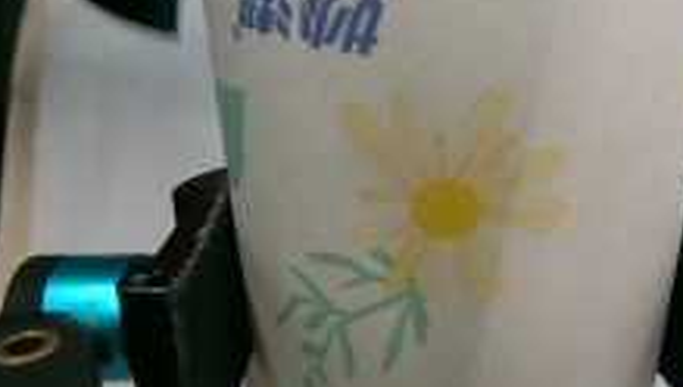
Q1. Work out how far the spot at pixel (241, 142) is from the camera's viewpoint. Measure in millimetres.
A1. It's 81 millimetres away.

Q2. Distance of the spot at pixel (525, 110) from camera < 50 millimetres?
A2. no

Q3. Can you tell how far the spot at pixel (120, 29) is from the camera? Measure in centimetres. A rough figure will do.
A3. Approximately 30 centimetres.

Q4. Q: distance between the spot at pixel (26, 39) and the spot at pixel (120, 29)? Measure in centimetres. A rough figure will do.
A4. Roughly 4 centimetres in a straight line.

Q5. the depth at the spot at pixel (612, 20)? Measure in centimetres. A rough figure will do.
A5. That's 6 centimetres.

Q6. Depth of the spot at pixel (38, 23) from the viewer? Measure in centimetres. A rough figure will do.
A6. I'd estimate 31 centimetres.

